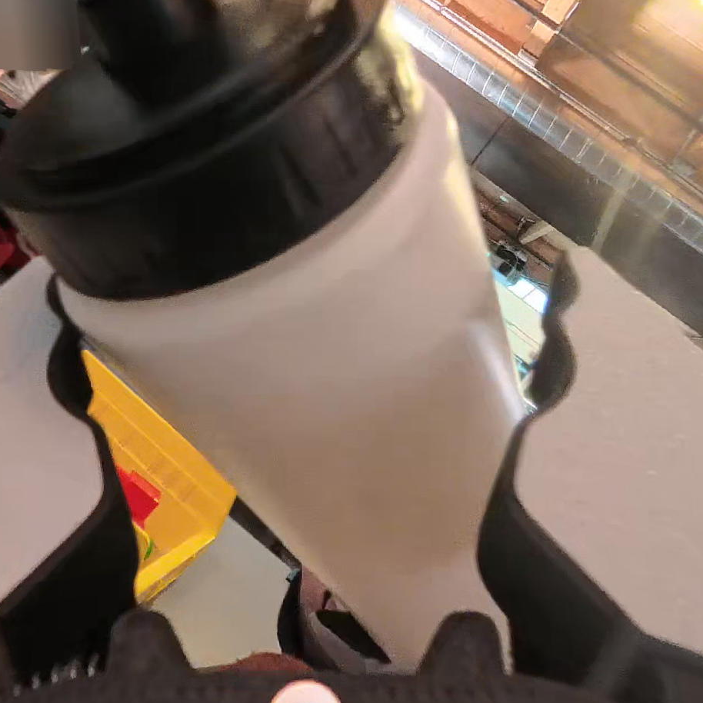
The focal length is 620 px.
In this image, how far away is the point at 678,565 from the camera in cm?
6.9

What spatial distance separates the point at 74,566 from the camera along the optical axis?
0.220 feet

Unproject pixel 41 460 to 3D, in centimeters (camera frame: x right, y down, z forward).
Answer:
(-3.9, 1.3, 7.6)

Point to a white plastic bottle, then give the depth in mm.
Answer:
(291, 355), 88 mm

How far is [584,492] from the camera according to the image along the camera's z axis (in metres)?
0.08

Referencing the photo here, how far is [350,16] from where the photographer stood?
76mm

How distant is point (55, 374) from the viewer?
0.09 metres

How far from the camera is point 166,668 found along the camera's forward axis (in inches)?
2.26

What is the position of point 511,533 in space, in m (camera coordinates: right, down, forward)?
(0.017, 0.020, 0.073)

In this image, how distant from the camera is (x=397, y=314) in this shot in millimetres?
91

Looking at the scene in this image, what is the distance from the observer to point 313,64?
71mm

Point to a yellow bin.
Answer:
[163, 475]
